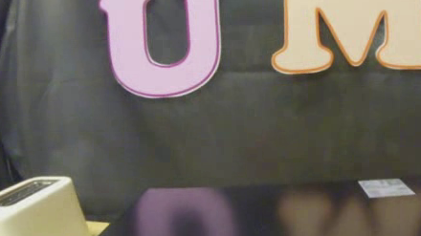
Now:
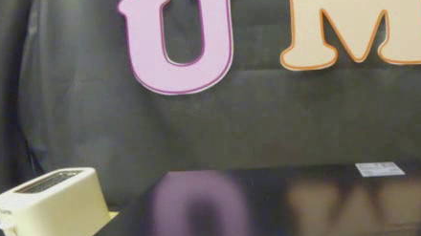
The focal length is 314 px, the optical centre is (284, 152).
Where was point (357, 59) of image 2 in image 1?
[354, 63]
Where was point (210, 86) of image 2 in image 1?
[196, 89]
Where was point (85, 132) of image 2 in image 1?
[63, 136]
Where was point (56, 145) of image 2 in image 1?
[33, 151]
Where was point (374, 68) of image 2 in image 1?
[371, 72]
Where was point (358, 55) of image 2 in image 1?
[355, 59]
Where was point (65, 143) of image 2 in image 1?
[42, 149]
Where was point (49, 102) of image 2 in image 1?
[26, 104]
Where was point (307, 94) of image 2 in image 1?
[299, 99]
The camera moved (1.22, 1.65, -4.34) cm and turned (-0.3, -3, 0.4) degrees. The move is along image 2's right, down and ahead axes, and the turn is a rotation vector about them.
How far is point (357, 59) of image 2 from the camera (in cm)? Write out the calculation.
Match in image 1: (354, 63)
Lens distortion: too large to triangulate
Estimated depth ≈ 61.2 cm
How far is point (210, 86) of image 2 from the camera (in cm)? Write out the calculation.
Match in image 1: (196, 89)
Lens distortion: too large to triangulate
Estimated depth ≈ 64.3 cm
